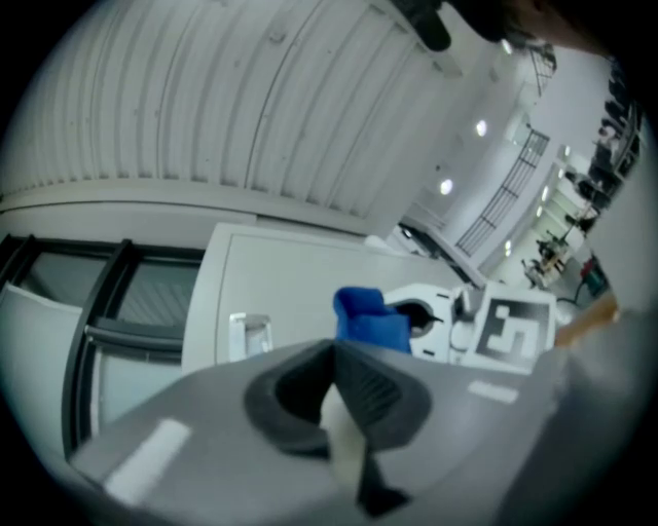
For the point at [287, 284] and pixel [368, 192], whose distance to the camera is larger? pixel [368, 192]
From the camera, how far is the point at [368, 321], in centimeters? 15.7
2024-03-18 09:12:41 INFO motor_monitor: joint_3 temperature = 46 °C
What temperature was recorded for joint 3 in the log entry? 46 °C
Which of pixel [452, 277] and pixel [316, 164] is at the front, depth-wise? pixel [452, 277]
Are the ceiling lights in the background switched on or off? Switched on
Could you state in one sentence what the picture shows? The picture shows a fisheye view from a gripper-mounted camera inside a bright, mostly white room, with a blue object and a patterned marker ahead.
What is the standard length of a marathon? A standard marathon is 42.195 kilometres long.
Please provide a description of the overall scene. The photograph is a wide-angle, circular view of a bright indoor space with pale walls, a ribbed white surface overhead and dark-framed windows on the left. A dark gripper is in the foreground above a grey surface, with a blue object and a white device bearing a black-and-white square marker just beyond it. Lights, railings and cluttered equipment are visible in the background on the right.
